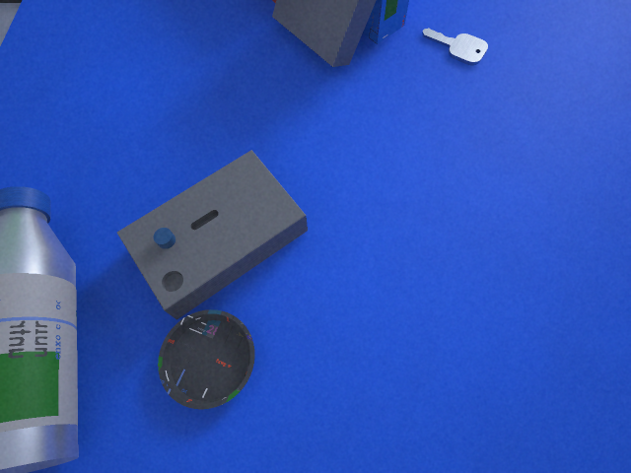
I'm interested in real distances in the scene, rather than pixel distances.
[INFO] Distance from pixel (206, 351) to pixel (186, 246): 6.2 cm
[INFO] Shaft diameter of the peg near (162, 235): 1.1 cm
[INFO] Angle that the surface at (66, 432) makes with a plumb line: 5 deg
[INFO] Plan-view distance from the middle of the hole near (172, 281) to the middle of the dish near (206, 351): 4.5 cm
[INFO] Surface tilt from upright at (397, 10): 0 deg
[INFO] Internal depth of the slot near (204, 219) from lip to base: 0.6 cm
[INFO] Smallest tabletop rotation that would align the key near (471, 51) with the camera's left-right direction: 32 deg
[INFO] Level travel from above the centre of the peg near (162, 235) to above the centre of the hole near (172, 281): 2.6 cm
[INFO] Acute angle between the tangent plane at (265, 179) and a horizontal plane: 0 deg
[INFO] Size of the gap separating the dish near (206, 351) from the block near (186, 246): 0.5 cm
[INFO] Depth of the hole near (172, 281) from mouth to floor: 0.5 cm
